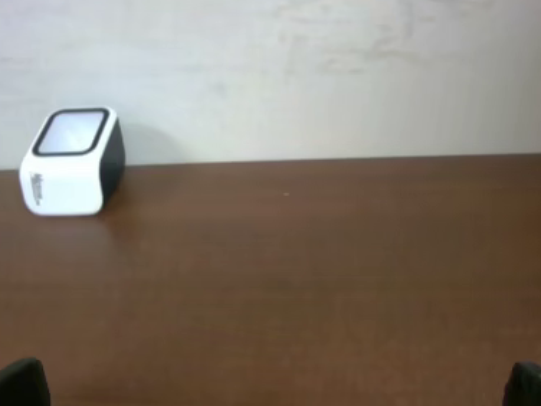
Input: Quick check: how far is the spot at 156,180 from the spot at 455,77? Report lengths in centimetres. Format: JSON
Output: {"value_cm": 39.8}
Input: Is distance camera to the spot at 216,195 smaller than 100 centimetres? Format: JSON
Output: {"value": true}
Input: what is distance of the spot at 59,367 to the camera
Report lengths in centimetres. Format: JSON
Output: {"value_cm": 32.6}
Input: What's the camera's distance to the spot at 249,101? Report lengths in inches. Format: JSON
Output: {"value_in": 23.8}
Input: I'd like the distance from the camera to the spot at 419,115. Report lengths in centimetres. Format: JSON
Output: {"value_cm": 60.3}
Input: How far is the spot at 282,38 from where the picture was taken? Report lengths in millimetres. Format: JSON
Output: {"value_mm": 567}
